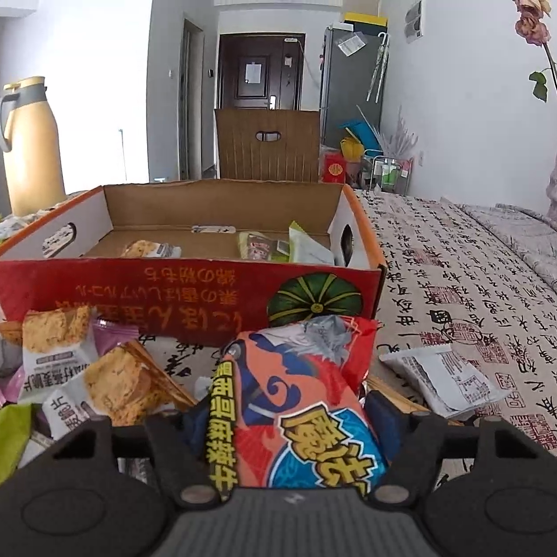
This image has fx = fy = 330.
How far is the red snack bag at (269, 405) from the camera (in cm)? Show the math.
Real span ≈ 5.7 cm
Opposite edges: (210, 407), (359, 404)
Span in the image = √((359 - 210)² + (407 - 404)²) = 149 px
Distance from the camera = focal length · real span / span in the image = 330 · 5.7 / 149 = 12.6 cm
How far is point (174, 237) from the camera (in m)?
0.39
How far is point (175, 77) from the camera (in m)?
2.48
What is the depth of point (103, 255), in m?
0.35
